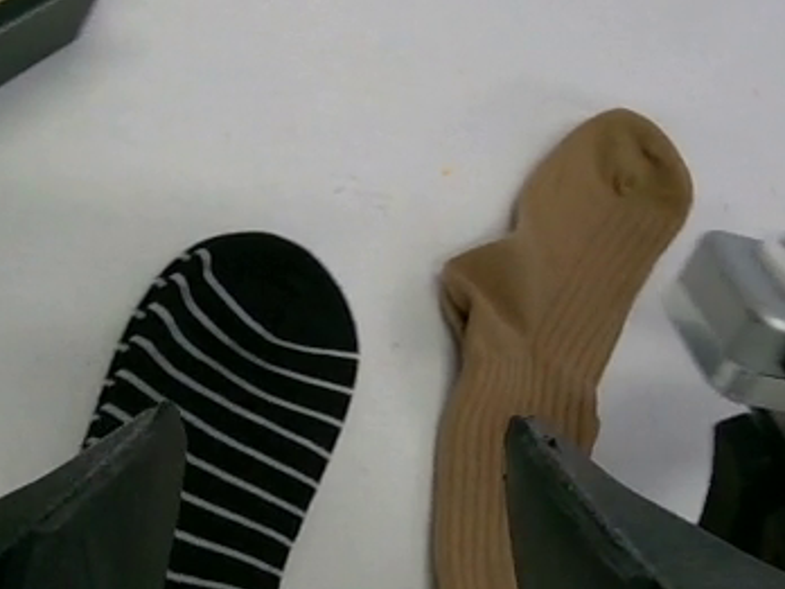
If a tool sweeps the tan sock at pixel column 553, row 371 leftward in the camera image, does the tan sock at pixel column 553, row 371 get closer to the black striped sock at pixel column 226, row 459? Return JSON.
Answer:
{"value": "yes"}
If the gripper visits the tan sock at pixel column 553, row 371 and then comes home, is the outward part of the trip rightward as seen from the wrist camera? Return JSON.
Answer:
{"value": "yes"}
